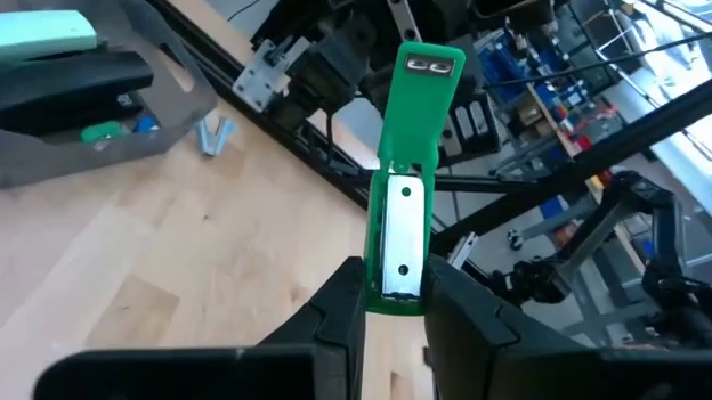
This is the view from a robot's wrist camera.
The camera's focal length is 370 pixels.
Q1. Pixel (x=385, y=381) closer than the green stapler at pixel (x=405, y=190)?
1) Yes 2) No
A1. 2

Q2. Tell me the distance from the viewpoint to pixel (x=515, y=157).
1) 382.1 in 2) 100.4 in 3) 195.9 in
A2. 3

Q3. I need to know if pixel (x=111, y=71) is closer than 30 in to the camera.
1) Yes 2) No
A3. 1

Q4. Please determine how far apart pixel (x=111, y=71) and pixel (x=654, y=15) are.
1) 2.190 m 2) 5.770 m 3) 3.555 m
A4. 2

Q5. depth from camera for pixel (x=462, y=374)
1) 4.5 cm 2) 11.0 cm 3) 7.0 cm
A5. 3

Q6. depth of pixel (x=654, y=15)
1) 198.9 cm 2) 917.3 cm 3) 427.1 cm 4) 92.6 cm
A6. 3

